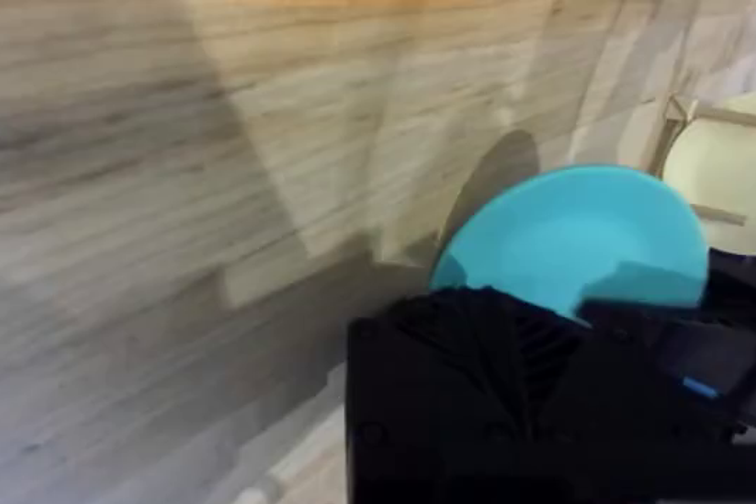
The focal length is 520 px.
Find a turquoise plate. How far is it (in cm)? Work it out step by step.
Location: (575, 241)
Edges: (449, 242), (705, 242)
Size in the image = 705 - 449 = 256 px
Real size: about 10.2 cm
Depth = focal length * real size / size in the image = 520 * 10.2 / 256 = 20.7 cm
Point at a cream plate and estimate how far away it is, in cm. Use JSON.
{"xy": [738, 169], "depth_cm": 36.6}
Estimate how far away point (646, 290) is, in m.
0.21
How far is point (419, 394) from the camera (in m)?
0.14
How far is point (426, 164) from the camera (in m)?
0.17
